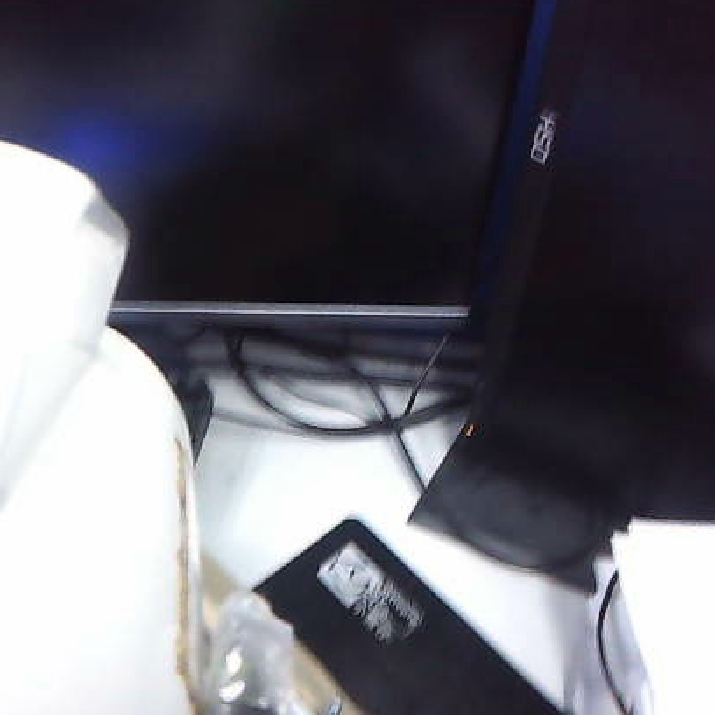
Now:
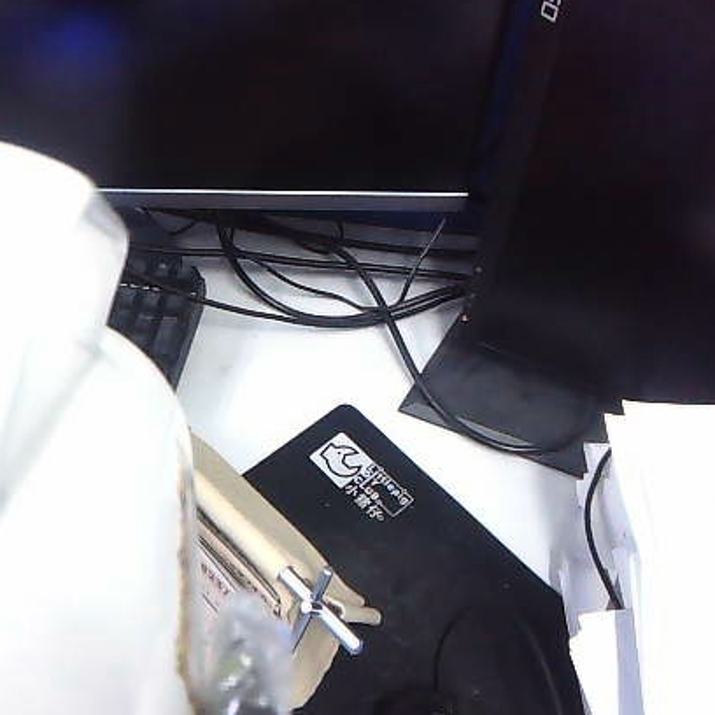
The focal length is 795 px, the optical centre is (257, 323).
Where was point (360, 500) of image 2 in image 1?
[368, 621]
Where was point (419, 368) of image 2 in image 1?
[426, 481]
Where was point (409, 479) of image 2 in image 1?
[418, 598]
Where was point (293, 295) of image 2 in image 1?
[299, 406]
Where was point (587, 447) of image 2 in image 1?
[597, 566]
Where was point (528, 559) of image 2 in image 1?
[541, 684]
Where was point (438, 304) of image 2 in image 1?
[444, 415]
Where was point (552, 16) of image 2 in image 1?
[542, 159]
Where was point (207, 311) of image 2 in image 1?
[214, 422]
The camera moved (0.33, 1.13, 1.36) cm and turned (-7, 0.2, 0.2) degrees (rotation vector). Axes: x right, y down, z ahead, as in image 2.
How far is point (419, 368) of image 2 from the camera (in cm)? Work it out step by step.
Match in image 1: (426, 481)
Lens distortion: small
With the camera's turn undone = (426, 481) rotated by (7, -0.2, -0.2) degrees = (421, 381)
Shift in y = 381 − 368 = 13 px
Pixels from centre = 381 − 323 = 58 px
Depth = (focal length × move down − pixels from centre × move ahead) / shift = (795 × 1.13 − 58 × 1.36) / 13 = (898.35 − 78.88) / 13 = 819.47 / 13 = 63.0 cm
